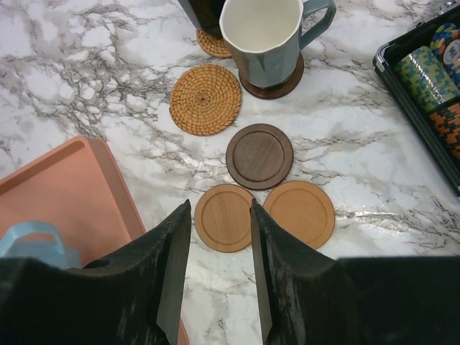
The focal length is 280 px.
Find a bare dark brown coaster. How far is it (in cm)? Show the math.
Location: (259, 156)
Opposite edges: (235, 181), (283, 133)
Apparent size = √((283 − 235)² + (181 − 133)²) = 68 px
Real size ≈ 8.9 cm
Depth = focal length × real size / apparent size = 280 × 8.9 / 68 = 36.6 cm
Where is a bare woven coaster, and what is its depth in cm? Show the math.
Location: (205, 99)
Opposite edges: (170, 99), (241, 99)
Apparent size = 241 − 170 = 71 px
Real size ≈ 10.7 cm
Depth = focal length × real size / apparent size = 280 × 10.7 / 71 = 42.2 cm
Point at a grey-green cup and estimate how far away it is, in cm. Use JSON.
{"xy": [260, 33], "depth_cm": 31.4}
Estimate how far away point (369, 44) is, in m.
0.371
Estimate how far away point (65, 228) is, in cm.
41.3
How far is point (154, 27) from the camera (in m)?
0.448
